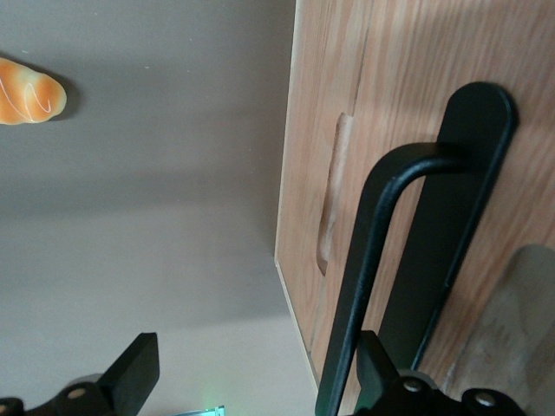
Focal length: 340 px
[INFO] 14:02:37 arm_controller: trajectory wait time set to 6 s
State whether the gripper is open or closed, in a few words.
it is open
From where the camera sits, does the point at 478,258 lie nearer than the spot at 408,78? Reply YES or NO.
YES
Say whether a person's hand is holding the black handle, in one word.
No
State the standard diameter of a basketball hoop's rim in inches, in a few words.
18 inches
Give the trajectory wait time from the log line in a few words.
6 s
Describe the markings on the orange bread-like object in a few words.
thin white curved lines
